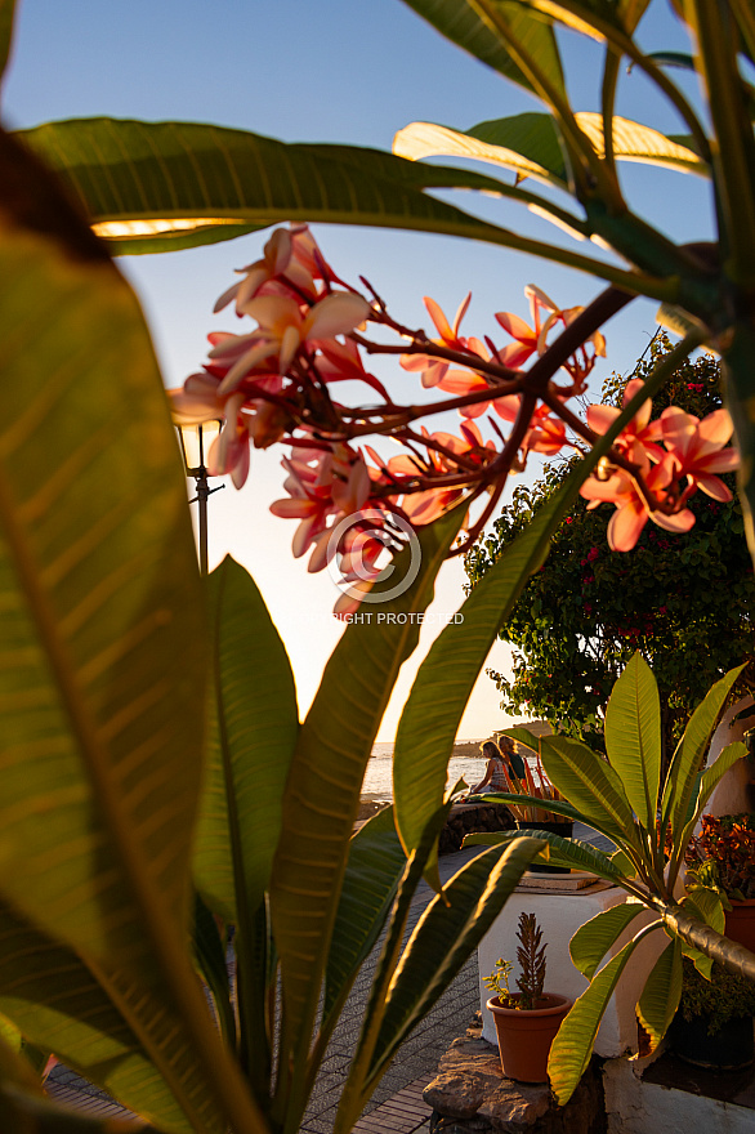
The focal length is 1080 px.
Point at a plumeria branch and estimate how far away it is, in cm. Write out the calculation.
Location: (438, 461)
Edges: (187, 380), (732, 458)
Span in the image = √((732 − 187)² + (458 − 380)²) = 551 px
Physical span ≈ 35.3 cm
Depth = focal length × physical span ÷ span in the image = 1080 × 35.3 ÷ 551 = 69.2 cm
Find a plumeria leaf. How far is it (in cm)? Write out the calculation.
Location: (340, 780)
Edges: (286, 1058), (449, 513)
Span in the image = √((449 − 286)² + (1058 − 513)²) = 569 px
Physical span ≈ 32.6 cm
Depth = focal length × physical span ÷ span in the image = 1080 × 32.6 ÷ 569 = 61.9 cm
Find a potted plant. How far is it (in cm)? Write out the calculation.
Location: (526, 1008)
Edges: (526, 914), (526, 1081)
Span in the image = 1081 − 914 = 167 px
Physical span ≈ 40.6 cm
Depth = focal length × physical span ÷ span in the image = 1080 × 40.6 ÷ 167 = 262.6 cm
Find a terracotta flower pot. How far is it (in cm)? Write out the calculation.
Location: (528, 1035)
Edges: (514, 1077), (546, 992)
Span in the image = √((546 − 514)² + (1077 − 992)²) = 91 px
Physical span ≈ 21.9 cm
Depth = focal length × physical span ÷ span in the image = 1080 × 21.9 ÷ 91 = 259.9 cm
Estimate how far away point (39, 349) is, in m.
0.417
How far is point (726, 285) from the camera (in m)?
0.568
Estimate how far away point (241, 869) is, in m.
0.681
